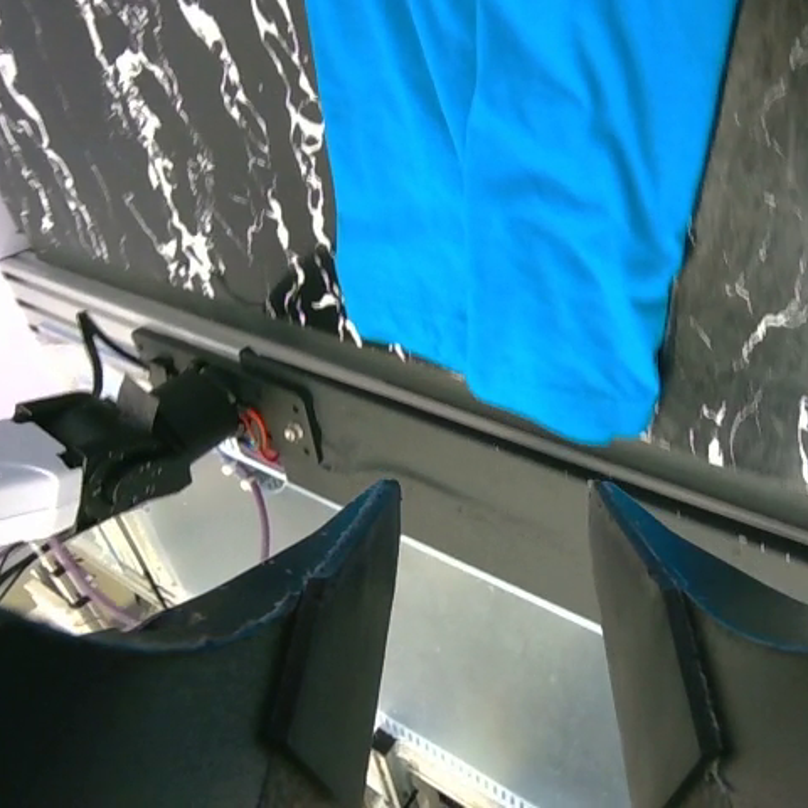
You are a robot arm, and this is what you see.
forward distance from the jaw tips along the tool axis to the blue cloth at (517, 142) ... 7.0 inches
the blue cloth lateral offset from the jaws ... 0.4 inches to the right
